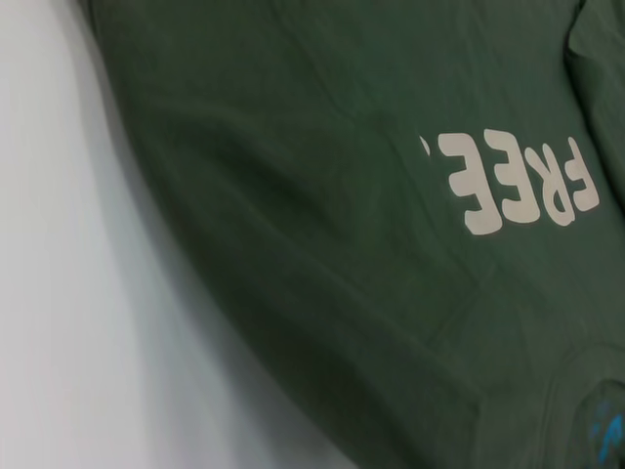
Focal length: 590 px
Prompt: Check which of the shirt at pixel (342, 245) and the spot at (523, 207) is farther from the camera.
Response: The spot at (523, 207)

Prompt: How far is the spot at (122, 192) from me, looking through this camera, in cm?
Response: ~18 cm

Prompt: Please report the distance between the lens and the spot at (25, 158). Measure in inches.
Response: ~7 in

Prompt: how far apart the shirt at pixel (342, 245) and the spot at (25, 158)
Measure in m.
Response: ~0.11 m

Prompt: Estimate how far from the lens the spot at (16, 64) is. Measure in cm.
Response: ~17 cm

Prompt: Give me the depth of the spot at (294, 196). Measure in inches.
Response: ~8 in

